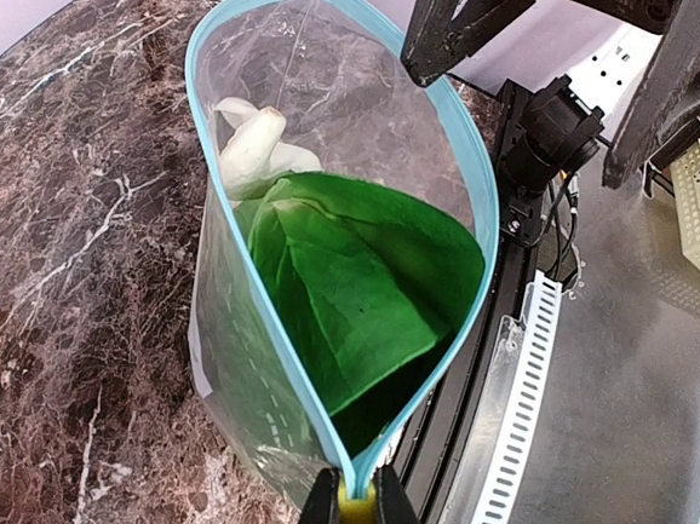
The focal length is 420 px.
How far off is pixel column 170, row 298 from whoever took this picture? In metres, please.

0.335 metres

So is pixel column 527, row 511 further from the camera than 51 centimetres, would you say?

no

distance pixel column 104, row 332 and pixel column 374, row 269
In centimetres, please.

28.6 centimetres

